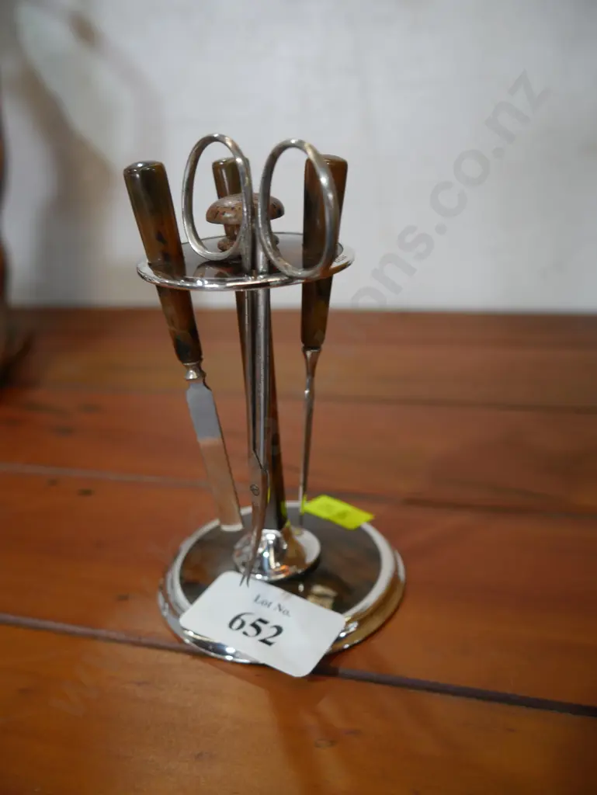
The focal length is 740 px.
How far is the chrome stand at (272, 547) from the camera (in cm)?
18.4
